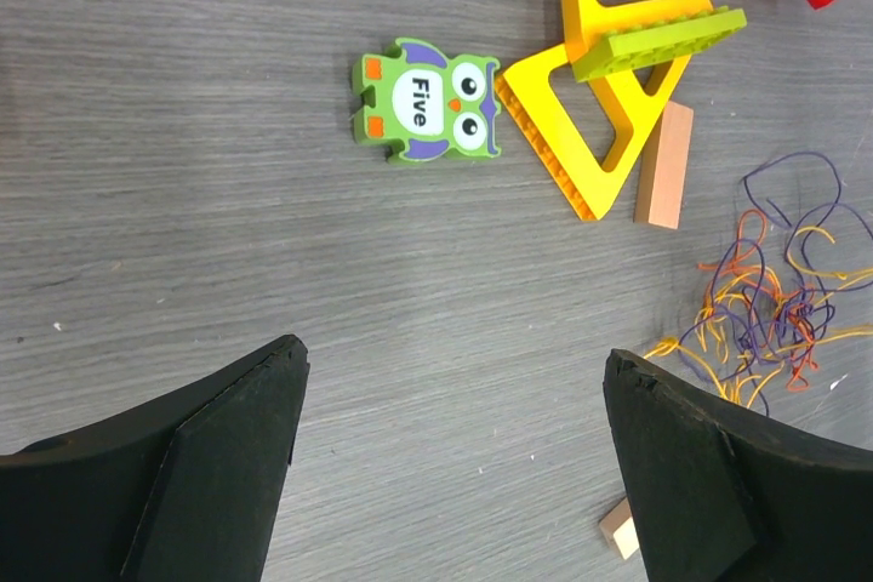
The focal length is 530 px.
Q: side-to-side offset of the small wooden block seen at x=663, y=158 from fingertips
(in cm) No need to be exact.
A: right by 12cm
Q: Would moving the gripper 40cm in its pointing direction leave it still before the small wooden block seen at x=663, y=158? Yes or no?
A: no
